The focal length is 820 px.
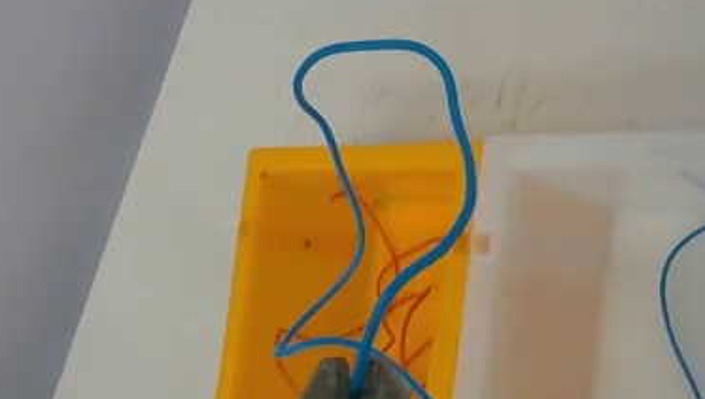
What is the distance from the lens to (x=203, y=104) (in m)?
0.515

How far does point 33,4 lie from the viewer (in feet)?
1.767

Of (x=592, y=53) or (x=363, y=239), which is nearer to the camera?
(x=592, y=53)

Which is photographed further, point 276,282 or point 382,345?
point 382,345

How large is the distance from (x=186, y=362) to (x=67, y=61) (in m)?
0.226

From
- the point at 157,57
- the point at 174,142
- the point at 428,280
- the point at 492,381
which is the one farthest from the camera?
the point at 157,57

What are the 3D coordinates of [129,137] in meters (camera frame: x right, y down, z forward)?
(-0.165, -0.045, 0.612)

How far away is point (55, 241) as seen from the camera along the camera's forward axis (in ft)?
1.985

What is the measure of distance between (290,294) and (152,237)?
0.211m

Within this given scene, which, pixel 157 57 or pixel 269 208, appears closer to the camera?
pixel 269 208

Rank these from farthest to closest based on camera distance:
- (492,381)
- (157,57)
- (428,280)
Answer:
(157,57) > (428,280) > (492,381)

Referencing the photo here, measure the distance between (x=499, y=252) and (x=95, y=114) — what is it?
41.3 centimetres

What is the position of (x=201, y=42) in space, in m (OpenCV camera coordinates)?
(-0.095, -0.098, 0.528)

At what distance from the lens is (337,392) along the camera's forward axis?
0.389 ft

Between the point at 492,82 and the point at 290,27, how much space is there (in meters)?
0.149

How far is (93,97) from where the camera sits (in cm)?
58.5

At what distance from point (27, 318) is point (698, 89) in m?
0.503

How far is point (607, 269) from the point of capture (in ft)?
1.005

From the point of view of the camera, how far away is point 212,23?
0.522 m

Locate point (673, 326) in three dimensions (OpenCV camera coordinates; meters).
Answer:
(0.115, 0.046, 0.287)

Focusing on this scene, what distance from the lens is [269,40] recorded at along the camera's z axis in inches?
18.84

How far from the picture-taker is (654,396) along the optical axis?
28.6 cm
